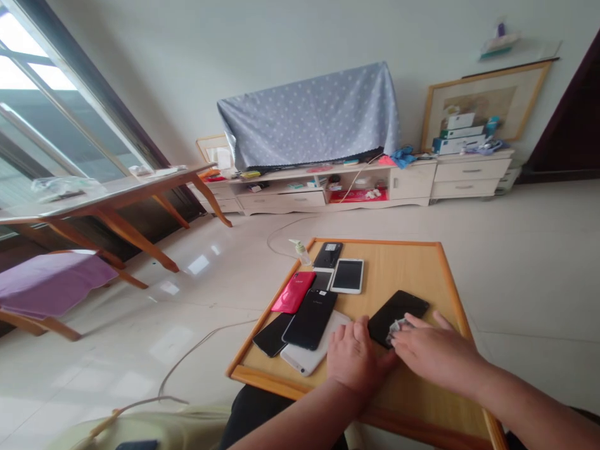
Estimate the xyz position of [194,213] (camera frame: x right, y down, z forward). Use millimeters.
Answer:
(-1366, -194, 2816)

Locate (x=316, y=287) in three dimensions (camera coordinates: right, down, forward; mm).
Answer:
(47, 218, 520)

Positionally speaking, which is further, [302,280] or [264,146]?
[264,146]

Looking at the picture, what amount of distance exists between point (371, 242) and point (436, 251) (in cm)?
19.6

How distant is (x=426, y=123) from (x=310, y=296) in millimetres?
1954

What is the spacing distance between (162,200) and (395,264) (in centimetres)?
245.6

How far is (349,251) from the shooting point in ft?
2.111

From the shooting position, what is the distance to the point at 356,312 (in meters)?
0.436

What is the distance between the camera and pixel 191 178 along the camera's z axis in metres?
1.840

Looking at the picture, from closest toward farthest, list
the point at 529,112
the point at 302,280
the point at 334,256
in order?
the point at 302,280 → the point at 334,256 → the point at 529,112

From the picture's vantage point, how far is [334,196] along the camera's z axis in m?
2.094

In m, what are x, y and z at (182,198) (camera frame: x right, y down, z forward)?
(-1.420, -0.420, 2.671)

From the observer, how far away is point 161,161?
2.385 m

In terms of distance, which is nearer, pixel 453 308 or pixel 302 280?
pixel 453 308

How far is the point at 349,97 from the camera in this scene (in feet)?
4.810

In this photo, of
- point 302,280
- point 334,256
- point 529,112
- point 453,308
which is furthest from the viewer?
point 529,112

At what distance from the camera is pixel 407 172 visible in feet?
5.107

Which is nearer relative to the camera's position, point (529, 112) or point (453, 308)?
point (453, 308)

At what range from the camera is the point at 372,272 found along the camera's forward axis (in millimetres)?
540

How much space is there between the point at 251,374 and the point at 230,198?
2180 mm

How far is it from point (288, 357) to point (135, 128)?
9.405 feet

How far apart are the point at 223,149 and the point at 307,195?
12.438ft

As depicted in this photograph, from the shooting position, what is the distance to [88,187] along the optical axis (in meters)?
1.764
